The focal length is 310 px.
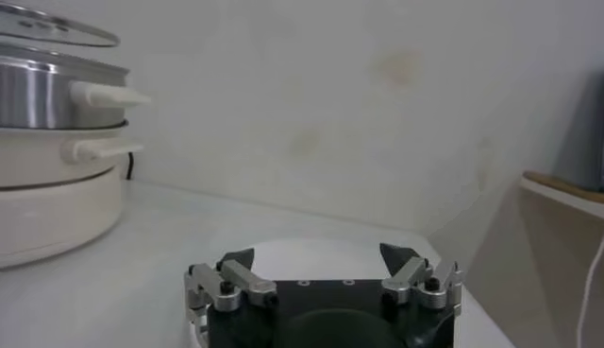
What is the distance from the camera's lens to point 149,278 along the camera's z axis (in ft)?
1.152

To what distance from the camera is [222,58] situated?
1.931 feet

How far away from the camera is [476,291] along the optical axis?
68.4cm

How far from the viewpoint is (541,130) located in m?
0.588

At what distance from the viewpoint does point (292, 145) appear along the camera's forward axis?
625mm

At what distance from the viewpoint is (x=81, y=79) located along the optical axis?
30.2cm

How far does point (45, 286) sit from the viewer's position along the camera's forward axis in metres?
0.311

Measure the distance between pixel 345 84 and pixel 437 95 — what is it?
6.81 inches

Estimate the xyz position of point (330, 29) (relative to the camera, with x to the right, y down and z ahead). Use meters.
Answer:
(0.048, -0.271, 0.561)

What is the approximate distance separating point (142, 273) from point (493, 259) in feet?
2.195

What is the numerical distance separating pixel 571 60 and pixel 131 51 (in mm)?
826

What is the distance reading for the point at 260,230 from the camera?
532 mm

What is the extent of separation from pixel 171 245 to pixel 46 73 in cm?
24.8

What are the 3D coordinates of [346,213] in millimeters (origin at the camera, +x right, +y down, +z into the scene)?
(89, 70, 656)

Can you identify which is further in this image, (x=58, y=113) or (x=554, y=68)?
(x=554, y=68)

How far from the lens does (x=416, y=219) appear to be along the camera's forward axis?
2.133 feet

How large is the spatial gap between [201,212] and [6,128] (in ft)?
1.056

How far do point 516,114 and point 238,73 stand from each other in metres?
0.535

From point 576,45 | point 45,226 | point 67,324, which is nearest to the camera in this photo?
point 67,324

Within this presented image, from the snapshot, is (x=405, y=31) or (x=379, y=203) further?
(x=379, y=203)

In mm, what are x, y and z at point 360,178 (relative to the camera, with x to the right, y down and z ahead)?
(113, -3, 634)

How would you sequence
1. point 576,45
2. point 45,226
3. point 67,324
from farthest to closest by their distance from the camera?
point 576,45, point 45,226, point 67,324
